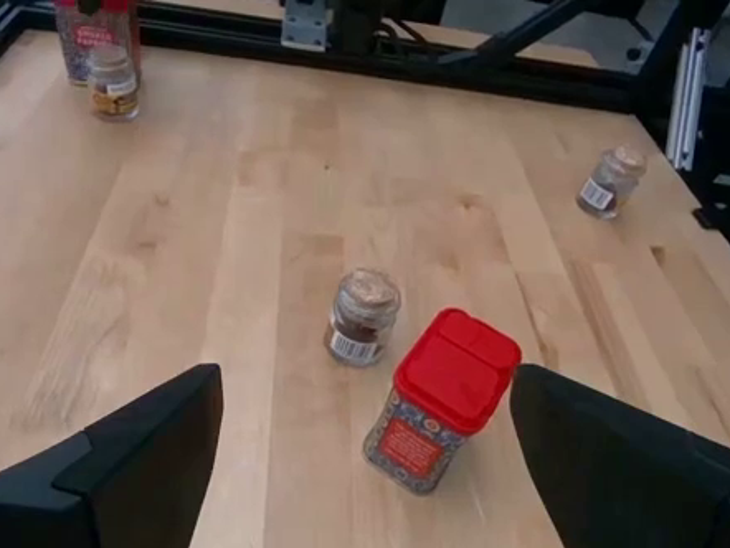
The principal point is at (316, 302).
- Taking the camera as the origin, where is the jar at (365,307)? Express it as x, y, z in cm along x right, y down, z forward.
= (2.9, 0.3, 31.2)
